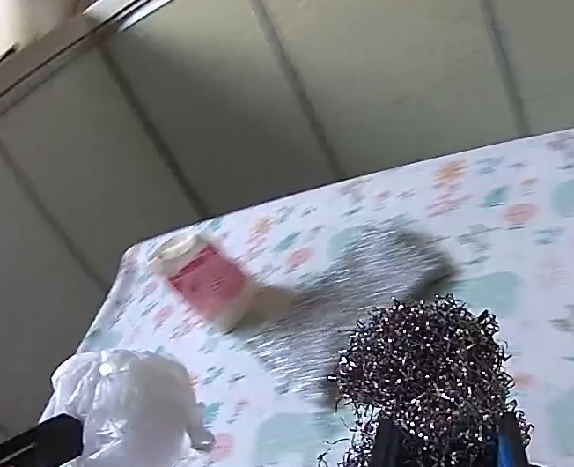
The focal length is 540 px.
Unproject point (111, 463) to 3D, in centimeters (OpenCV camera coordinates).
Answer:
(-7.5, 8.6, 19.5)

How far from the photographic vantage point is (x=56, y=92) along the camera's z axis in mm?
1005

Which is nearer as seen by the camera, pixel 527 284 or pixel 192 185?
pixel 527 284

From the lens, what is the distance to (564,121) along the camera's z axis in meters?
0.932

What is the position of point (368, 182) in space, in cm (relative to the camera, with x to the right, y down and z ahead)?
(6.6, -4.2, 44.5)

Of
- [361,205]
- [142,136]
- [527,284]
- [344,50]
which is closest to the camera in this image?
[527,284]

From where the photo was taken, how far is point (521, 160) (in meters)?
0.370

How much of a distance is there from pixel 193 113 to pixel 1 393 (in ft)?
2.281

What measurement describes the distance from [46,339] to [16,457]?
776 millimetres

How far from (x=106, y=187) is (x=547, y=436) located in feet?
3.388

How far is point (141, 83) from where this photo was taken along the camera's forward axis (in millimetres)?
1167

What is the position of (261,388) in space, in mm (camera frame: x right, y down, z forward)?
(-19, 96, 334)

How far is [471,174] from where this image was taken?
389 mm

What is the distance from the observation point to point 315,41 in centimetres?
99.7

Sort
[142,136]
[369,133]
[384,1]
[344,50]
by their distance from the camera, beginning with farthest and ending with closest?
[142,136], [369,133], [344,50], [384,1]

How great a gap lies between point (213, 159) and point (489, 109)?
2.032 ft

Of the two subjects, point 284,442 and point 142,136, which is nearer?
point 284,442

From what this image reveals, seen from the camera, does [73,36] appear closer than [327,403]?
No

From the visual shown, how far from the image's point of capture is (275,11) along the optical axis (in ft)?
3.221

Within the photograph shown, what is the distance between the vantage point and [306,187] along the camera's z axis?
121.7 centimetres

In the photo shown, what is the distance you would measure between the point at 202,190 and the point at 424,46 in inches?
24.78

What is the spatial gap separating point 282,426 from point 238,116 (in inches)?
36.65

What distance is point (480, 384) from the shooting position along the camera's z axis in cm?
12.8
